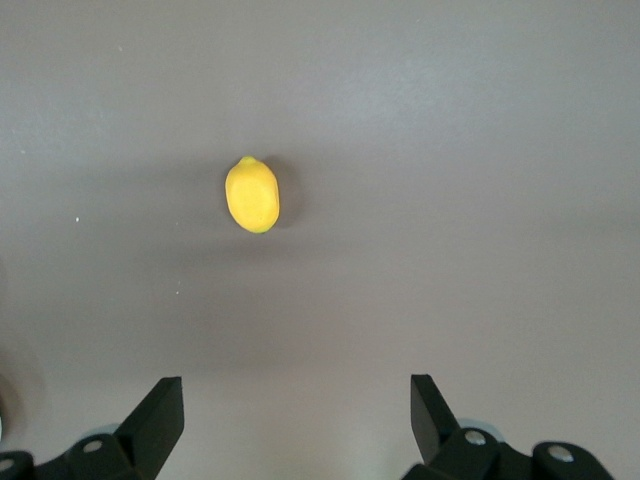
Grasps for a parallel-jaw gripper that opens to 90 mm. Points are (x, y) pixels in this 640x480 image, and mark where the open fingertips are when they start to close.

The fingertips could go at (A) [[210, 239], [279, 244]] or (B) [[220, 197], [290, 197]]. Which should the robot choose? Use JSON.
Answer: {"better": "B", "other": "misses"}

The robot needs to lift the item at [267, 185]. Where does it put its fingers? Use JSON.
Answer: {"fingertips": [[222, 194], [288, 195]]}

